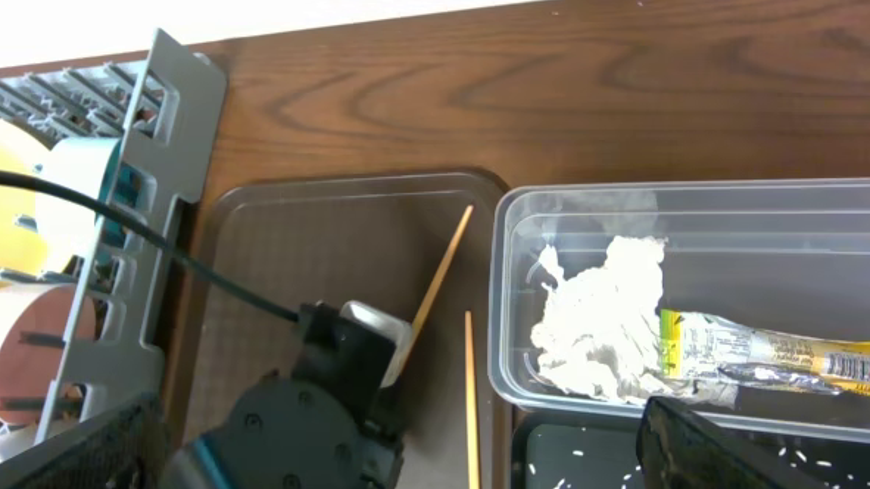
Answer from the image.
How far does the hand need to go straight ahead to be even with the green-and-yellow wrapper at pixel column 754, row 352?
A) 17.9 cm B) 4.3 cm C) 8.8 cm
A)

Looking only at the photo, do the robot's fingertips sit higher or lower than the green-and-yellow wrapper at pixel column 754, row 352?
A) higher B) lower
B)

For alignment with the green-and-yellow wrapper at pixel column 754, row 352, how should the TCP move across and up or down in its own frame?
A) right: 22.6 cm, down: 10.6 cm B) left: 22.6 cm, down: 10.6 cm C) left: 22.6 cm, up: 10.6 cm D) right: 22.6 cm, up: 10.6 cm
A)

